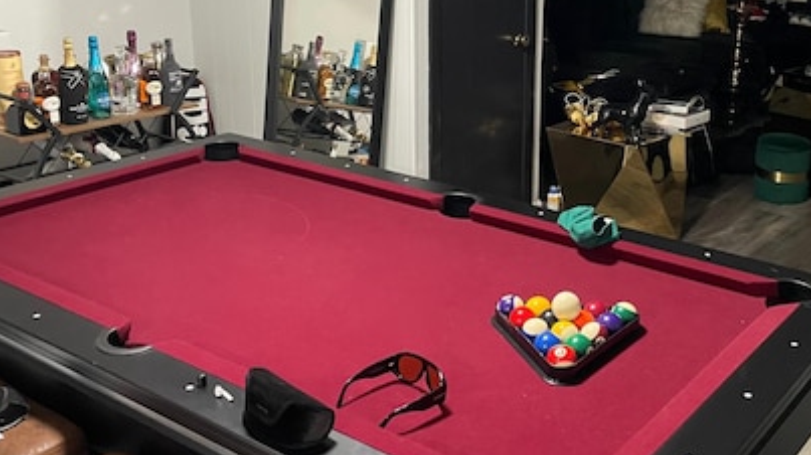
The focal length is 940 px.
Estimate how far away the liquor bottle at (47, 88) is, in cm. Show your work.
Edges: (44, 53), (52, 124)
True size: about 28.2 cm
Apparent size = sqrt((52 - 44)^2 + (124 - 53)^2) = 71 px
Depth = focal length * true size / apparent size = 940 * 28.2 / 71 = 373.4 cm
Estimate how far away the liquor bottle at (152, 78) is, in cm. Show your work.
Edges: (152, 41), (151, 106)
True size: about 28.3 cm
Apparent size = sqrt((152 - 151)^2 + (106 - 41)^2) = 65 px
Depth = focal length * true size / apparent size = 940 * 28.3 / 65 = 409.3 cm
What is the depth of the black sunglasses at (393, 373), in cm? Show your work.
Edges: (336, 407), (444, 372)
True size: about 19.4 cm
Apparent size = sqrt((444 - 336)^2 + (407 - 372)^2) = 114 px
Depth = focal length * true size / apparent size = 940 * 19.4 / 114 = 160.0 cm
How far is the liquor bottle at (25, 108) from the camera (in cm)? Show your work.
Edges: (26, 81), (26, 134)
True size: about 20.5 cm
Apparent size = 134 - 81 = 53 px
Depth = focal length * true size / apparent size = 940 * 20.5 / 53 = 363.6 cm
